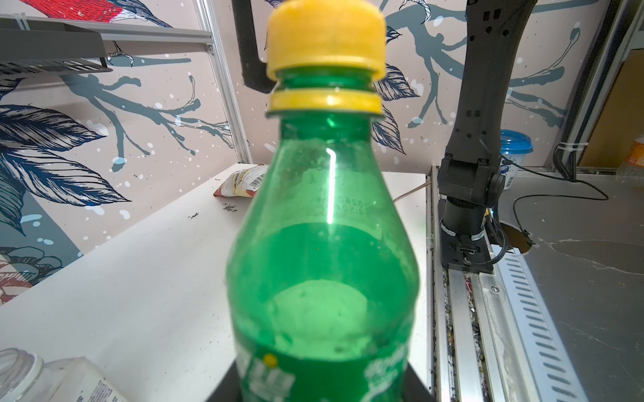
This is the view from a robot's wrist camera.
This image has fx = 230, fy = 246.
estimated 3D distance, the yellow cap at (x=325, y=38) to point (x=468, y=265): 41.0 centimeters
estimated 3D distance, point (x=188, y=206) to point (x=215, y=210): 10.0 centimeters
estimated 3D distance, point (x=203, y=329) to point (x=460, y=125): 46.2 centimeters
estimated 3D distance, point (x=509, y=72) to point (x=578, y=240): 32.2 centimeters
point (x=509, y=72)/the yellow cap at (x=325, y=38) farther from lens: Point (x=509, y=72)
